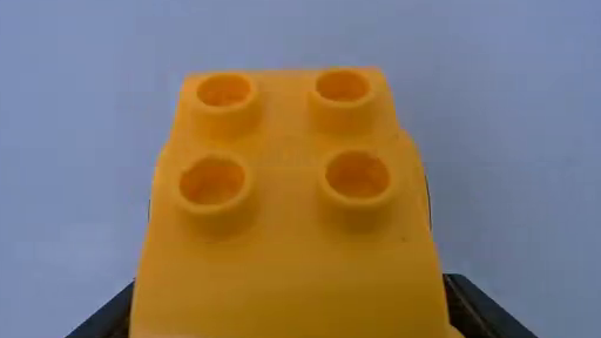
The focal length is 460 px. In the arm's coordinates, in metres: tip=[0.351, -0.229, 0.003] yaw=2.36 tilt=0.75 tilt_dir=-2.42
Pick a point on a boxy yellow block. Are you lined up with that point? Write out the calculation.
Boxy yellow block: at (290, 293)
Spot straight below the gripper: (306, 303)
Offset right in the picture ≈ -0.004 m
Offset up in the picture ≈ 0.003 m
Picture right, in the arm's axes = (cos(yaw), sin(yaw)) = (cos(2.36), sin(2.36)) = (-0.710, 0.704)
Picture up, in the arm's axes = (-sin(yaw), cos(yaw)) = (-0.704, -0.710)
Move = offset right * picture right + offset up * picture up = -0.004 * (-0.710, 0.704) + 0.003 * (-0.704, -0.710) = (0.001, -0.005) m
New position = tip + move = (0.351, -0.229) + (0.001, -0.005) = (0.352, -0.234) m
Length of the move = sqrt(0.001^2 + (-0.005)^2) = 0.005 m
Lined up (within 0.02 m)? 0.005 < 0.02, so yes
